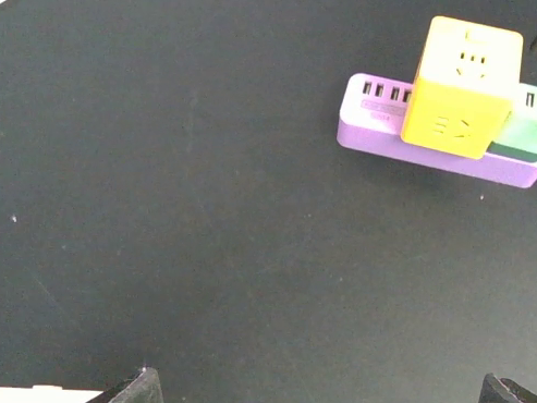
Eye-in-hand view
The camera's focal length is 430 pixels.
Let's figure out how wide the plug at pixel (467, 73) is.

5.8 cm

How far does the socket at pixel (371, 120) lie from the point of view of this shot?

Its depth is about 30.9 cm.

